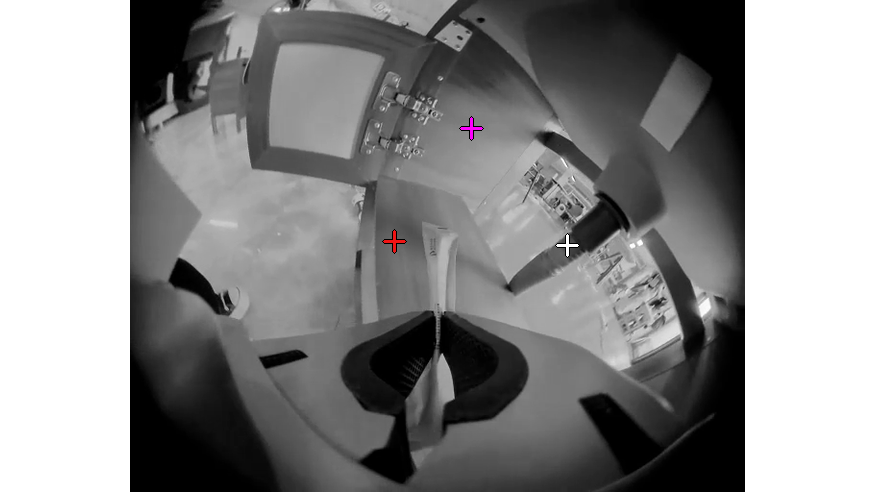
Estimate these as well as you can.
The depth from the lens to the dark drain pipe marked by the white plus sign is 13.4 cm.
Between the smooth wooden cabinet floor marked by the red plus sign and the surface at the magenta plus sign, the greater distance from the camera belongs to the surface at the magenta plus sign.
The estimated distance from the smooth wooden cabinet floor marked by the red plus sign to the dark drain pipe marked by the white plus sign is 21.9 cm.
